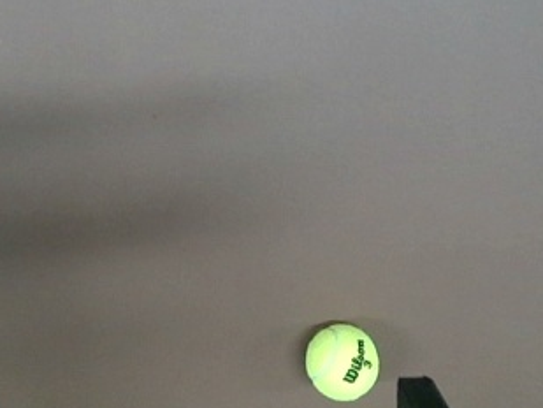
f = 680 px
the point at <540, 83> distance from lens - 61.7cm.
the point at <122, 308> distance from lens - 68.0cm.
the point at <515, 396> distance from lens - 71.7cm.
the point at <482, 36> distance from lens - 60.3cm.
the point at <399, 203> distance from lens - 65.0cm.
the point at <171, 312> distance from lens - 68.2cm.
